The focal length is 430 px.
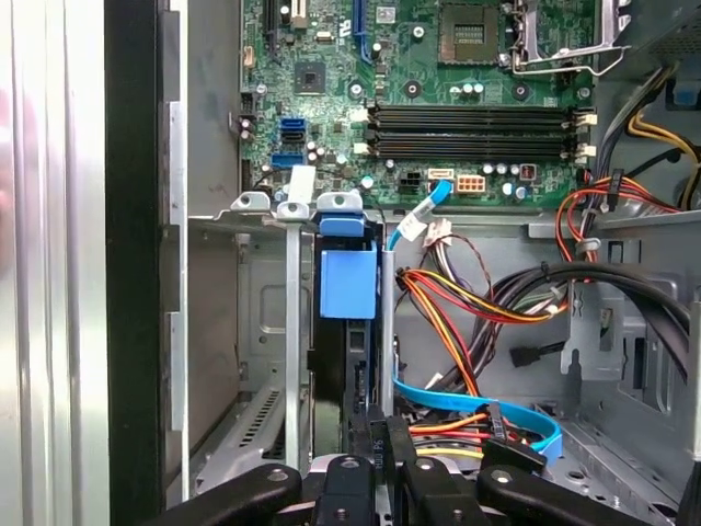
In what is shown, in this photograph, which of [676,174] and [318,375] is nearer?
[318,375]

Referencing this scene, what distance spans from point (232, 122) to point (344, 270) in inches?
6.88

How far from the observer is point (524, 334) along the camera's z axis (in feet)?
1.049

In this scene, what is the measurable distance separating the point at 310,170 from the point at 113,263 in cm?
12.6

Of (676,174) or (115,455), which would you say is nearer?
(115,455)

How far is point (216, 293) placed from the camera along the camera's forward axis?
0.267m

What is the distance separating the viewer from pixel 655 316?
214 mm

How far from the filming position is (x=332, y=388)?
172 millimetres

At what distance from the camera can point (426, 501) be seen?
92mm

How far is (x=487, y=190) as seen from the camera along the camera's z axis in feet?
0.983

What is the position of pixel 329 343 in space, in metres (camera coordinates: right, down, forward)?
(-0.008, 0.029, 0.171)

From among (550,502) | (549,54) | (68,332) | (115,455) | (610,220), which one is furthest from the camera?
(68,332)

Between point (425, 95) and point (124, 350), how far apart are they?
247mm

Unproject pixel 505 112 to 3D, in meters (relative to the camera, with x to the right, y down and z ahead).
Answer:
(0.106, -0.107, 0.294)

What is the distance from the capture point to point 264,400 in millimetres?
284

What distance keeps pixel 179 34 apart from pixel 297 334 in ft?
0.387

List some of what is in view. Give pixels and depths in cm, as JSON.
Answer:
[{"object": "disk", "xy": [348, 284], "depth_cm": 16.6}]

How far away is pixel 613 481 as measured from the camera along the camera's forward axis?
211mm
